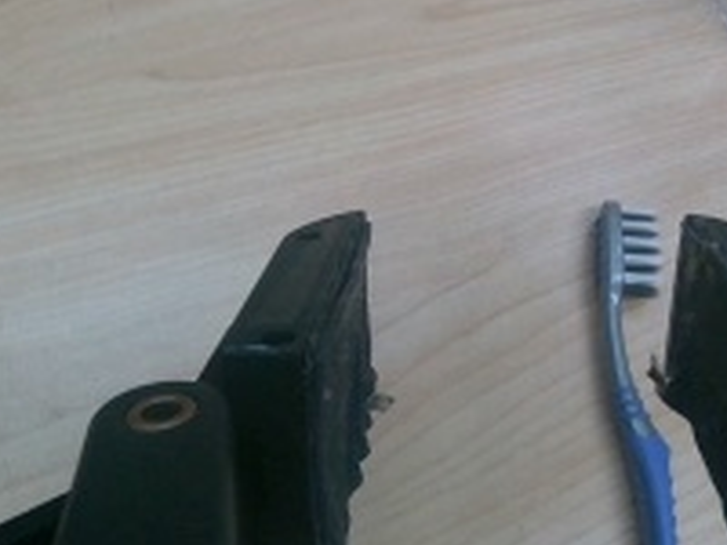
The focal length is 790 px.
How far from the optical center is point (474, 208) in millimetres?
233

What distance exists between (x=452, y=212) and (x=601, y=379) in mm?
65

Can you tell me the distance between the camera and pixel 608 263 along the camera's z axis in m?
0.216

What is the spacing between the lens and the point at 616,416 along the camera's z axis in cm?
20.8

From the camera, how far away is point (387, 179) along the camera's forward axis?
23.8 cm

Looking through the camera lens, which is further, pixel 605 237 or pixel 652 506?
pixel 605 237

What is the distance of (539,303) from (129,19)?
0.158 meters

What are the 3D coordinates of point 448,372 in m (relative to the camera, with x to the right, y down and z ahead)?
(0.024, 0.027, 0.215)

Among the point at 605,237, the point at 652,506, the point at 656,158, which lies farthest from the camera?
the point at 656,158

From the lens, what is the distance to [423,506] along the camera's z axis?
20.1 centimetres

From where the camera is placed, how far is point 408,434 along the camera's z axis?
209mm

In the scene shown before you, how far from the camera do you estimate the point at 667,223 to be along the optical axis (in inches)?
9.10

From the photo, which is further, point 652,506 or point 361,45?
point 361,45

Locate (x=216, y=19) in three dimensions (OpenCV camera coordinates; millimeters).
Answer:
(-47, -82, 260)

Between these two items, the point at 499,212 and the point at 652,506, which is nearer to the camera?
the point at 652,506

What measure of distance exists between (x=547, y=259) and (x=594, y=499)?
2.69 inches

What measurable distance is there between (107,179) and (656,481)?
174 mm

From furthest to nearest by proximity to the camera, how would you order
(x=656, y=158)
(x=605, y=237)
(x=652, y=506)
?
(x=656, y=158) > (x=605, y=237) > (x=652, y=506)

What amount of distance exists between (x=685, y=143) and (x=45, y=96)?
199mm

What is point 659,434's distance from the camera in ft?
0.675

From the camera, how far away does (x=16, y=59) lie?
10.02 inches

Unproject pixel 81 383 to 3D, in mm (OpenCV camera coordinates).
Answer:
(-73, 29, 215)
